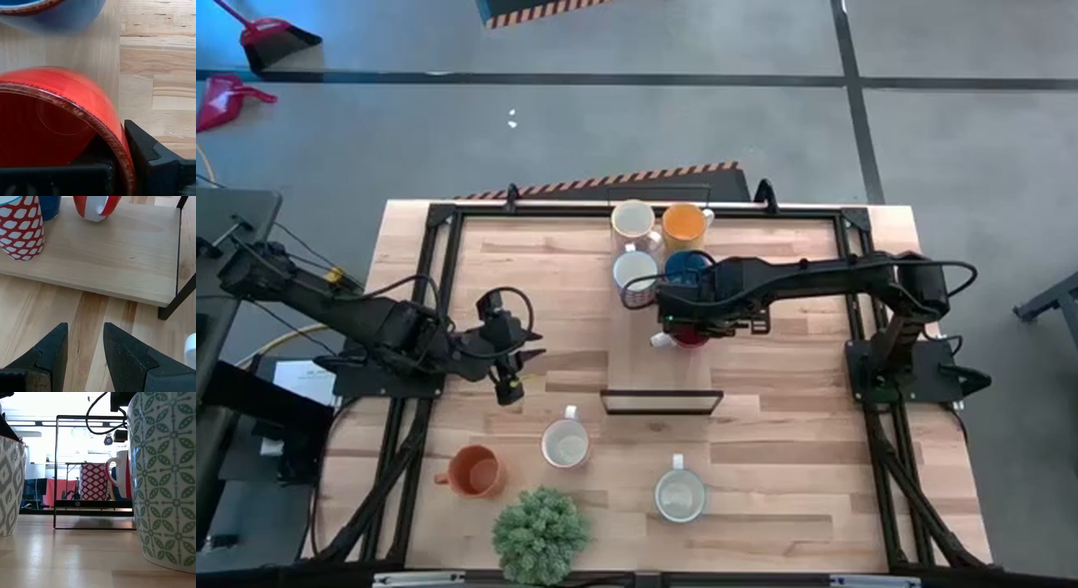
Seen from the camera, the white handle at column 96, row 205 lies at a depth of 0.272 meters.
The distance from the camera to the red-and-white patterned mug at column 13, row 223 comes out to 0.223 meters.
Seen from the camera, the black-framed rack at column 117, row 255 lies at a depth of 0.303 meters.
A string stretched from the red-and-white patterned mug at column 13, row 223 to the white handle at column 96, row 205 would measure 0.118 meters.
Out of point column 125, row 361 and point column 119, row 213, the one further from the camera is point column 119, row 213.
